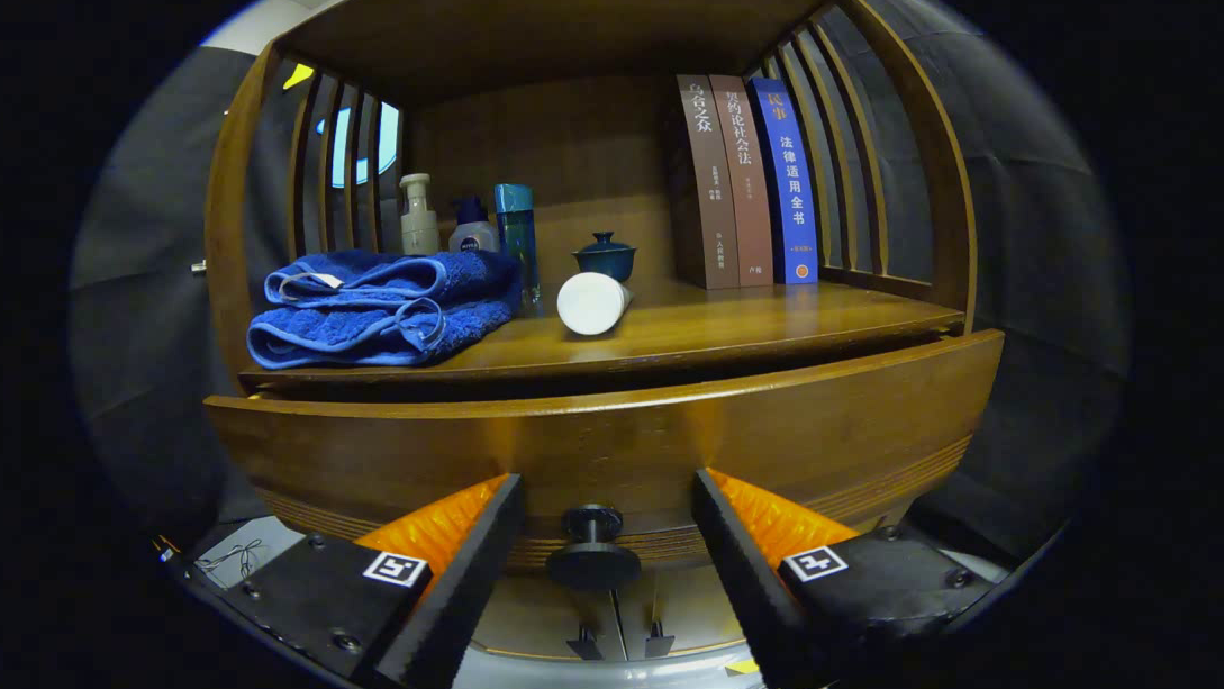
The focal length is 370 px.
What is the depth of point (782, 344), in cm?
16.6
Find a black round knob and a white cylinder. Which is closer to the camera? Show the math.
Black round knob: pixel (594, 564), depth ≈ 10.3 cm
White cylinder: pixel (594, 298), depth ≈ 19.9 cm
Comparison: 10.3 < 19.9
Answer: black round knob
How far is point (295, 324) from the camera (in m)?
0.174
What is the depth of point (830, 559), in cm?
5.8
